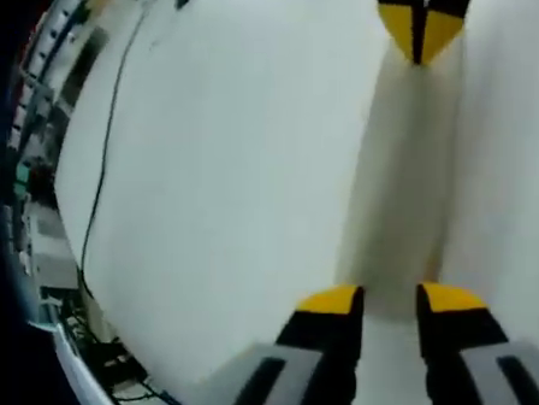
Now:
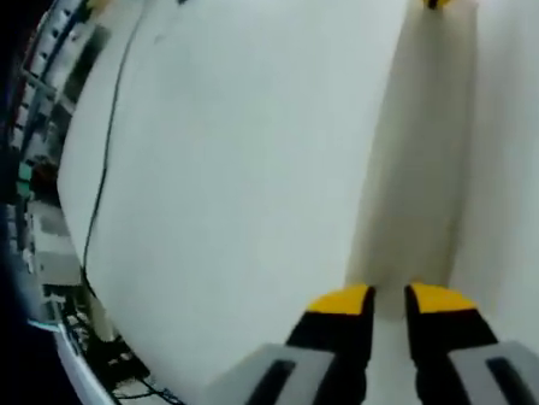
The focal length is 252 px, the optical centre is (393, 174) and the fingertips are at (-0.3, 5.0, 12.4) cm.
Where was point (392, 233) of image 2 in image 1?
[381, 239]
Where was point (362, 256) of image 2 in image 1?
[351, 260]
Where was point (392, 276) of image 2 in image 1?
[380, 279]
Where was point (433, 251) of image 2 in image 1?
[422, 256]
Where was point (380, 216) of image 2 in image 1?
[367, 227]
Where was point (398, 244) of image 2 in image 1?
[387, 249]
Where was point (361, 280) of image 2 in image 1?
[349, 281]
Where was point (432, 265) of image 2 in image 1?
[421, 270]
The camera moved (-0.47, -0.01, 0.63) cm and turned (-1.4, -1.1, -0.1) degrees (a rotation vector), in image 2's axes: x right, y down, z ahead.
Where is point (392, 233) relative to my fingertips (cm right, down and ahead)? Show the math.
In image 1: (381, 239)
Lens distortion: small
With the camera's turn undone = (381, 239) rotated by (1.4, 1.1, 0.1) degrees = (386, 232)
Parallax in x = 386 - 392 = -6 px, too small to triangulate
Depth ≈ 14.2 cm
Right of the camera = (x - centre x) · depth / focal length = (392 - 393) · 14.2 / 252 = -0.1 cm
Down from the camera = (y - centre y) · depth / focal length = (233 - 174) · 14.2 / 252 = 3.3 cm
From the fingertips = (right, down, depth) - fingertips = (-0.1, 3.3, 14.2) - (-0.3, 5.0, 12.4) = (0.2, -1.7, 1.8) cm
Between the fingers? no
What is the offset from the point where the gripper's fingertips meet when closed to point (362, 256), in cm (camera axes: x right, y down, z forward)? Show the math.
In image 1: (351, 260)
Lens distortion: small
With the camera's turn undone = (351, 260) rotated by (1.4, 1.1, 0.1) degrees = (356, 253)
Parallax in x = 356 - 362 = -6 px, too small to triangulate
Depth ≈ 14.3 cm
Right of the camera ≈ -1.8 cm
Down from the camera ≈ 4.8 cm
From the fingertips = (right, down, depth) - fingertips = (-1.8, 4.8, 14.3) - (-0.3, 5.0, 12.4) = (-1.5, -0.2, 1.9) cm
Between the fingers? no
